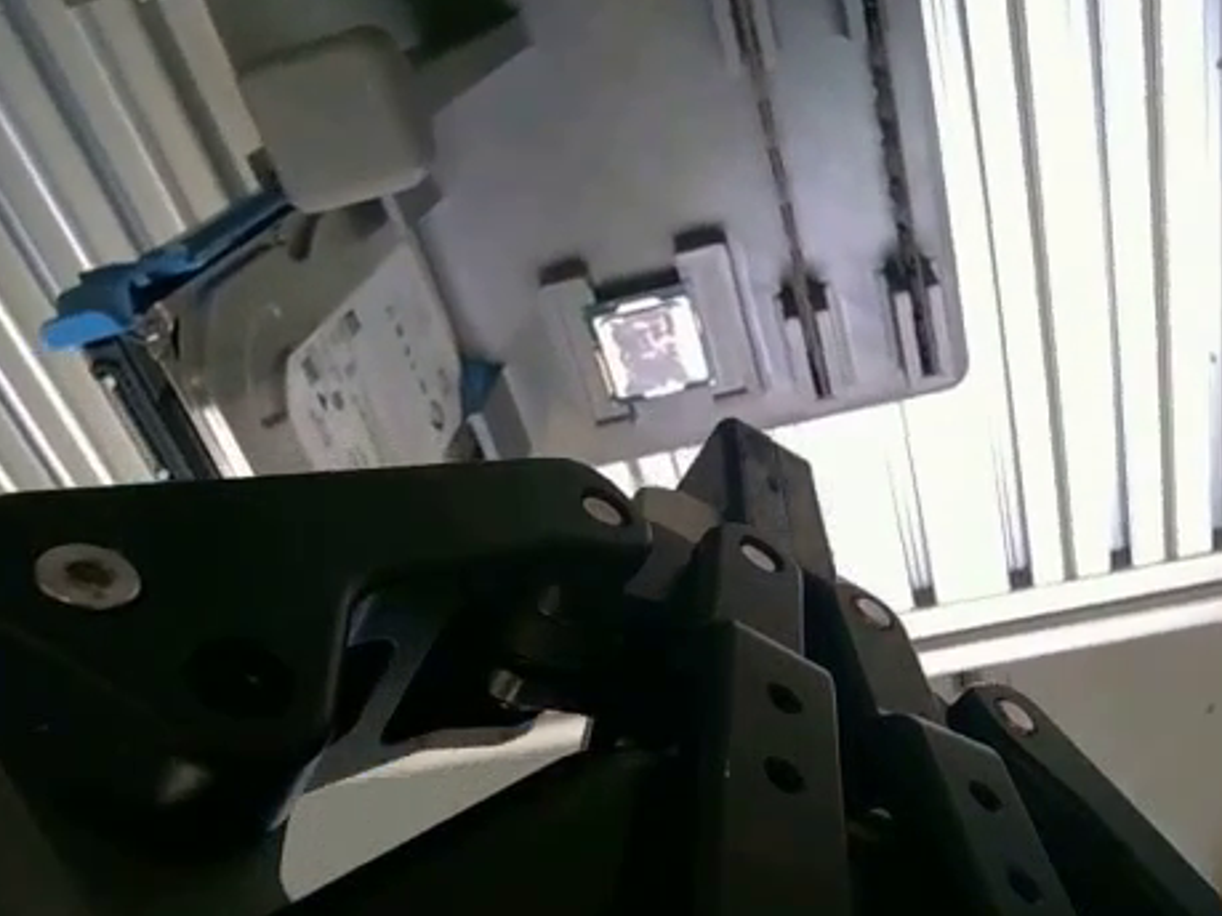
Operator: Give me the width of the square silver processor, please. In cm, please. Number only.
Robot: 3.5
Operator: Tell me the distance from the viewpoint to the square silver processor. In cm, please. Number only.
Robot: 35.2
